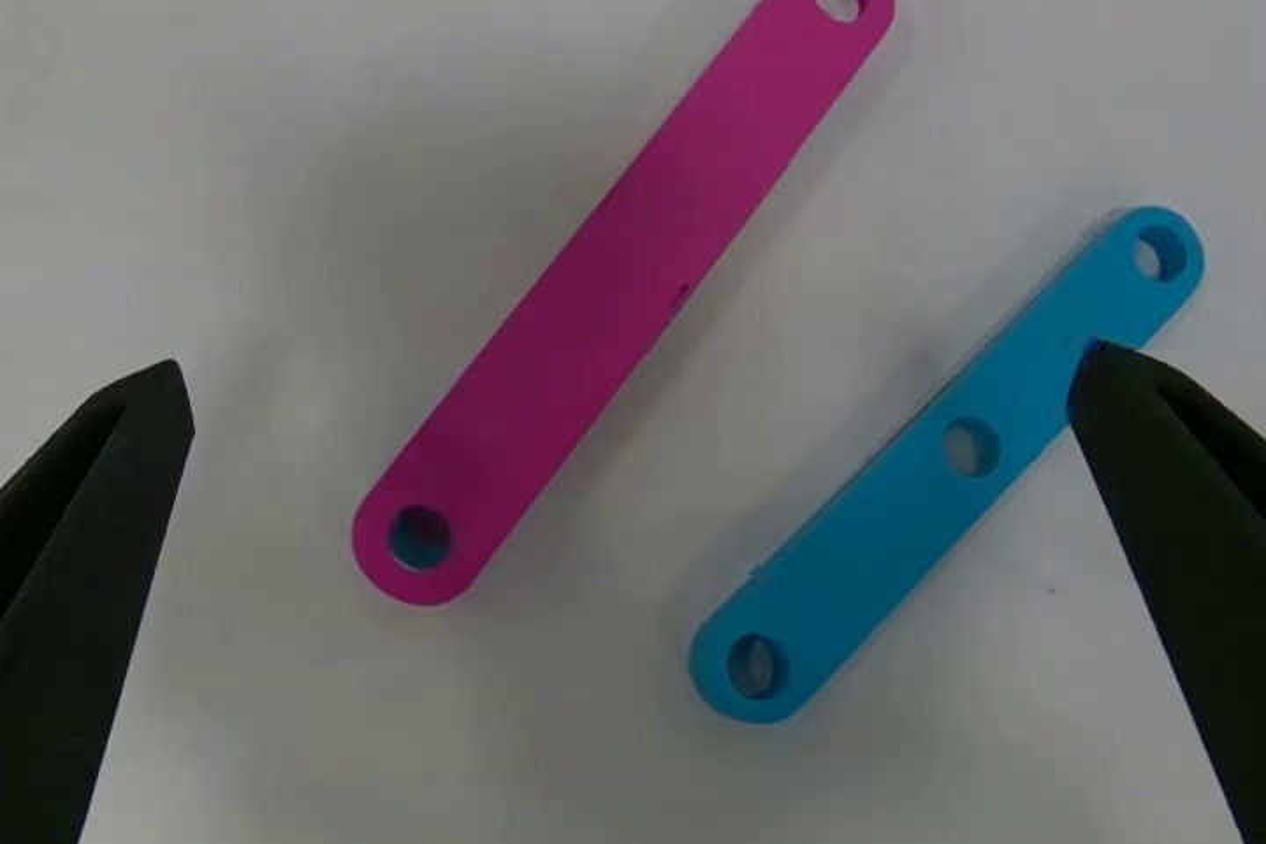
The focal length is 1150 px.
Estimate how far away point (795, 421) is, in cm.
18.8
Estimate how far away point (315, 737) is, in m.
0.168
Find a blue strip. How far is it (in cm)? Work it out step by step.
Location: (788, 628)
Edge pixels: (910, 424), (990, 505)
Apparent span = √((990 - 910)² + (505 - 424)²) = 114 px
Physical span ≈ 1.8 cm
Depth = focal length × physical span / apparent span = 1150 × 1.8 / 114 = 18.2 cm
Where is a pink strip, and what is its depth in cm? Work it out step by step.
Location: (491, 443)
Edge pixels: (574, 235), (674, 312)
Apparent span = √((674 - 574)² + (312 - 235)²) = 126 px
Physical span ≈ 1.9 cm
Depth = focal length × physical span / apparent span = 1150 × 1.9 / 126 = 17.3 cm
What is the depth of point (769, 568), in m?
0.176
